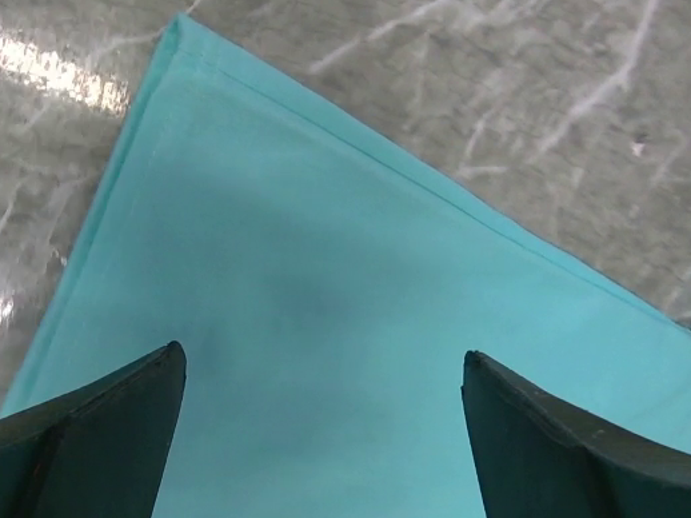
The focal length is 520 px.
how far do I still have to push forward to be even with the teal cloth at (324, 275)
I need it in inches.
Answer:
2.7 in
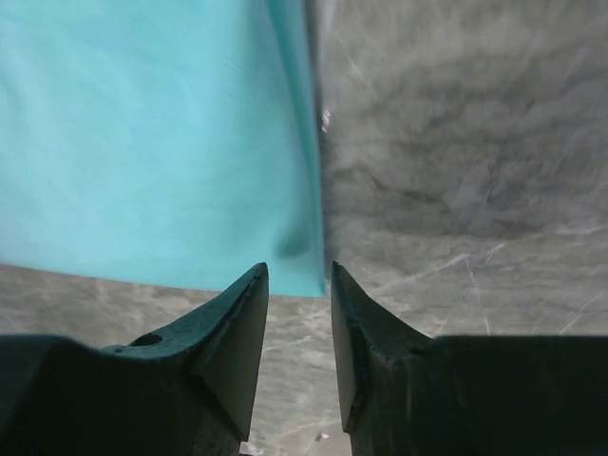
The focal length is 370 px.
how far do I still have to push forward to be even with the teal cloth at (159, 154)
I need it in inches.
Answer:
1.9 in
